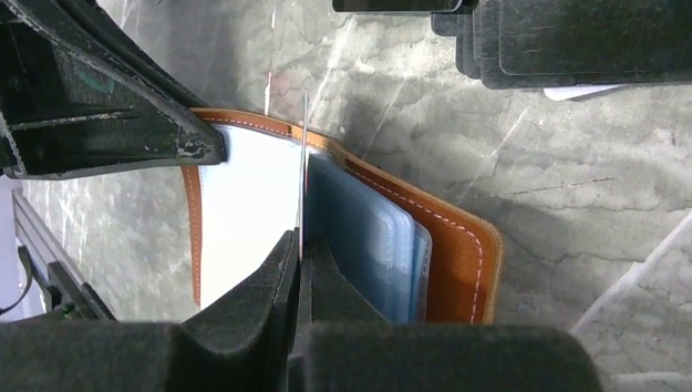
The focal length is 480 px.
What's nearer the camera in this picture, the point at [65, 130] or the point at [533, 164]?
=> The point at [533, 164].
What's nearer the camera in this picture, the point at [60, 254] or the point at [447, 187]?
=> The point at [447, 187].
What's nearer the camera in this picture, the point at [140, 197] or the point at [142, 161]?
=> The point at [142, 161].
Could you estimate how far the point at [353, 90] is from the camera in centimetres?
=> 15.5 cm.
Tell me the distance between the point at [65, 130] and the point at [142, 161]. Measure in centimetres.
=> 3.5 cm.
